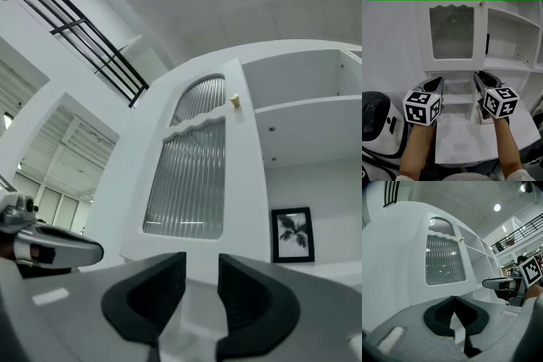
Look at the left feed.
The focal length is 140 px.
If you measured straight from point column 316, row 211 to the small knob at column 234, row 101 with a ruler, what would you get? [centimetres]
36.4
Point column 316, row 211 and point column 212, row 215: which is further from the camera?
point column 316, row 211
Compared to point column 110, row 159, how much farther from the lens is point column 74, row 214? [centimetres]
365.9
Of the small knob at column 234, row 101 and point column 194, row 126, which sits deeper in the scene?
point column 194, row 126
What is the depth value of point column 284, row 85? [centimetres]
39.1
